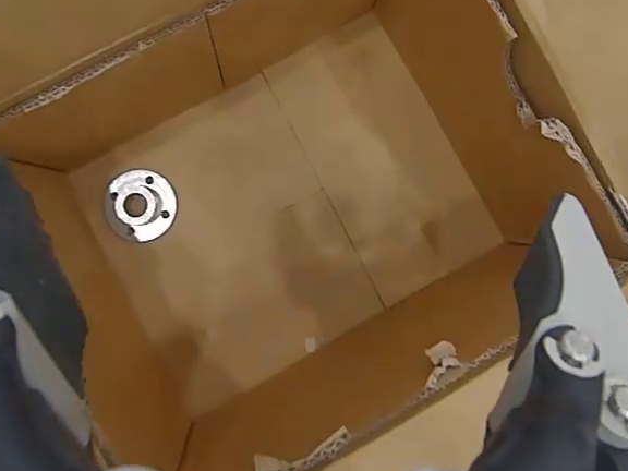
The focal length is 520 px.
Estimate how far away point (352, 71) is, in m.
0.436
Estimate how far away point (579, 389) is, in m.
0.078
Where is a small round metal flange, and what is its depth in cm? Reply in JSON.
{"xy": [142, 202], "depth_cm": 41.7}
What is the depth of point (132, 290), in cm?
41.0
